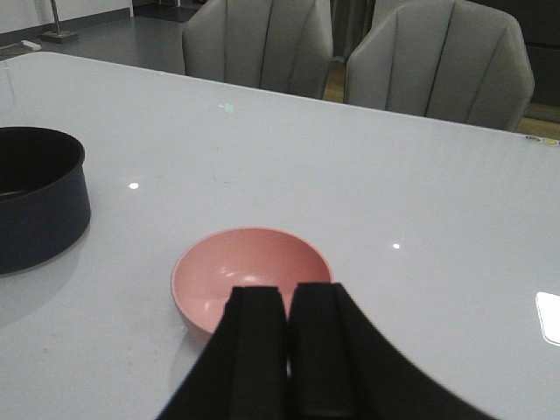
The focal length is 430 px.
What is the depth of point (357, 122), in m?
0.825
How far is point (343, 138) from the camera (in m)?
0.757
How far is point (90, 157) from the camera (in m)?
0.628
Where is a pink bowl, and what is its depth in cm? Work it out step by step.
Location: (241, 255)
Edges: (173, 297), (317, 252)
Apparent size = √((317 - 173)² + (297 - 252)²) = 151 px
True size ≈ 13.5 cm
Depth = focal length × true size / apparent size = 430 × 13.5 / 151 = 38.4 cm
